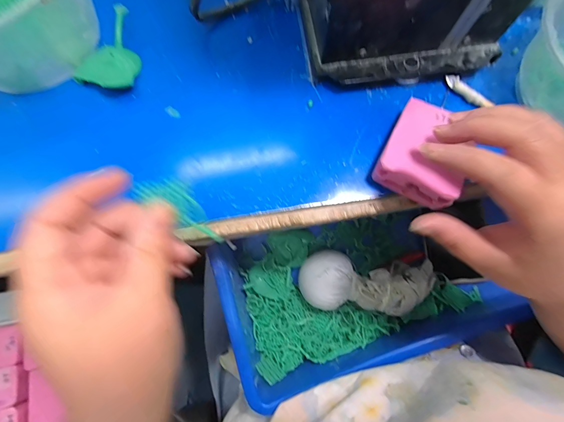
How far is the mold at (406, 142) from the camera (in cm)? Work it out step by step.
Opposite edges: (451, 112), (407, 198)
Real size: about 7.3 cm
Size in pixels = sqrt((451 - 407)^2 + (198 - 112)^2) = 97 px
Focal length: about 290 px
Distance from the camera = focal length * real size / size in pixels = 290 * 7.3 / 97 = 21.8 cm
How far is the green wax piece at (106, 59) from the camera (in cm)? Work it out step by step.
Opposite edges: (125, 6), (79, 82)
Real size: about 7.7 cm
Size in pixels = sqrt((125 - 79)^2 + (82 - 6)^2) = 89 px
Distance from the camera = focal length * real size / size in pixels = 290 * 7.7 / 89 = 25.1 cm
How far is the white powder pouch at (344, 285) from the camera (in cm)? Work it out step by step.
Opposite edges: (298, 276), (433, 287)
Real size: about 15.3 cm
Size in pixels = sqrt((433 - 298)^2 + (287 - 276)^2) = 135 px
Distance from the camera = focal length * real size / size in pixels = 290 * 15.3 / 135 = 32.9 cm
